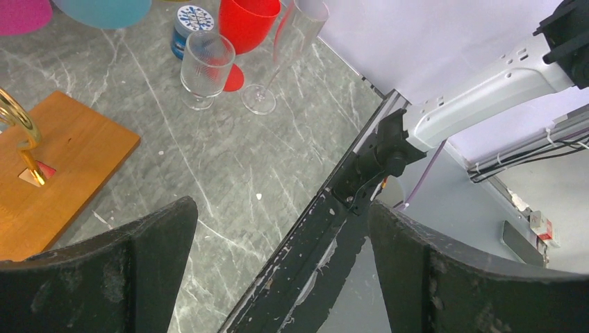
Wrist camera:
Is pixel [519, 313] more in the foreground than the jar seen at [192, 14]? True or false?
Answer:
true
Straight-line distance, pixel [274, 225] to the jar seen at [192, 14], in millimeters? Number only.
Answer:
361
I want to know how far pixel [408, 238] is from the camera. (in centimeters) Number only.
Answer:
9.7
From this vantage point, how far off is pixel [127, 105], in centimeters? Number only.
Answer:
44.4
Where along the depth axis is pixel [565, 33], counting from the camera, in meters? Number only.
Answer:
0.317
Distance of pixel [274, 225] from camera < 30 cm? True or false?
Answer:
false
